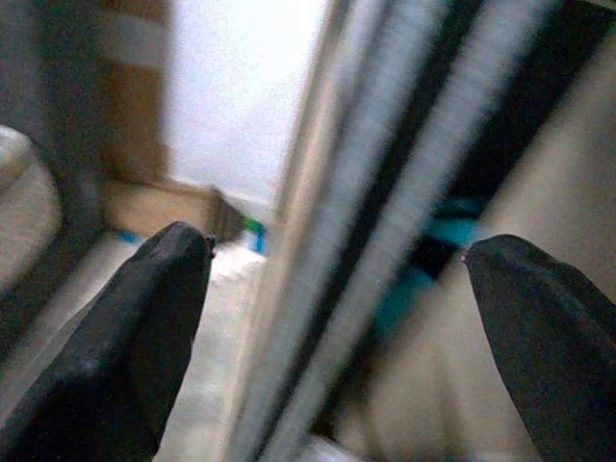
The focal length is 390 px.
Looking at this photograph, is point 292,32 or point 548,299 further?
point 292,32

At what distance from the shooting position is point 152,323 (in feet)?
0.22

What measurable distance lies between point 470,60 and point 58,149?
89.2cm

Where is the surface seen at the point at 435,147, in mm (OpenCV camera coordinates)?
(53, -33, 160)

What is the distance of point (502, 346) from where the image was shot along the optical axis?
8.8cm

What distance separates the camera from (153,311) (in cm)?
6.6

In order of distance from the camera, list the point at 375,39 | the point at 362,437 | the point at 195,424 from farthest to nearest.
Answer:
the point at 195,424
the point at 362,437
the point at 375,39

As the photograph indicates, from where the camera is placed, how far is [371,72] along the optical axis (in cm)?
16.4

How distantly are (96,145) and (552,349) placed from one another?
3.404ft

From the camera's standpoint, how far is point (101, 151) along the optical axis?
95.2 centimetres

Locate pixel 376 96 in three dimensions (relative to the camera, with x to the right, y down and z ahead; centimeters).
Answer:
(3.0, -5.6, 16.8)

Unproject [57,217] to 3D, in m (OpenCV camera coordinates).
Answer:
(-0.541, -0.025, 0.854)

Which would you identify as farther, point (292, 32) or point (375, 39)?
point (292, 32)

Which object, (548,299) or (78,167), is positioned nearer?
(548,299)

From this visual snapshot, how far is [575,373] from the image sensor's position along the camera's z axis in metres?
0.06

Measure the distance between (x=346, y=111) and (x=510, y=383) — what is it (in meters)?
0.13

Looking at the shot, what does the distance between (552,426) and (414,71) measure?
12.9cm

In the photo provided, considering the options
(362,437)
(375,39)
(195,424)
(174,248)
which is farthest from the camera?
(195,424)

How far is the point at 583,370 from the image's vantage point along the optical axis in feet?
0.20

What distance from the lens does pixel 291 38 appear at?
1002 mm

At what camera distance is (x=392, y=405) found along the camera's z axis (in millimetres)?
457
